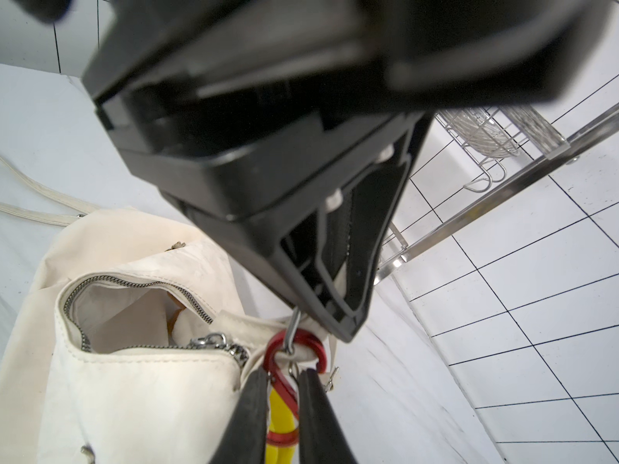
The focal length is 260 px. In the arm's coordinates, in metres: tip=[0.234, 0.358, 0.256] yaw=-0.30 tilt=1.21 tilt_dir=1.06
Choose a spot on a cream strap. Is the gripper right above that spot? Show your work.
Cream strap: pixel (11, 210)
Where the gripper would land: (166, 431)
Error right in the picture: about -0.219 m
Error up in the picture: about 0.178 m
Picture right, in the arm's axes = (cos(yaw), sin(yaw)) = (cos(-0.30), sin(-0.30)) = (0.955, -0.296)
Picture up, in the arm's axes = (-sin(yaw), cos(yaw)) = (0.296, 0.955)
Move = error right * picture right + error up * picture up = -0.219 * (0.955, -0.296) + 0.178 * (0.296, 0.955) = (-0.156, 0.235) m
New position = tip + move = (0.234, 0.358) + (-0.156, 0.235) = (0.078, 0.593) m
Distance to move = sqrt((-0.156)^2 + 0.235^2) = 0.282 m
Lined up (within 0.02 m)? 0.282 >= 0.02, so no
